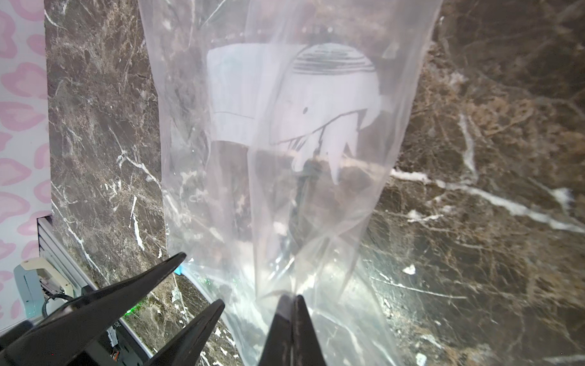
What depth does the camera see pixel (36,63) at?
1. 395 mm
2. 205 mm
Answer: 1. 395 mm
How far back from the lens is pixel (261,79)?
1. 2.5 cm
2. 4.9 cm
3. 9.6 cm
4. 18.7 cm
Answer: 4. 18.7 cm
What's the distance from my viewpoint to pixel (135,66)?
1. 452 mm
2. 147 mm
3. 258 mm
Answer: 3. 258 mm
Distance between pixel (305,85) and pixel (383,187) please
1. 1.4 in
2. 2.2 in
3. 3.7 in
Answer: 3. 3.7 in
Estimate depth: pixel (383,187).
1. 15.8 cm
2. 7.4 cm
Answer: 1. 15.8 cm
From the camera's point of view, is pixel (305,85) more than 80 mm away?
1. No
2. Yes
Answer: 2. Yes
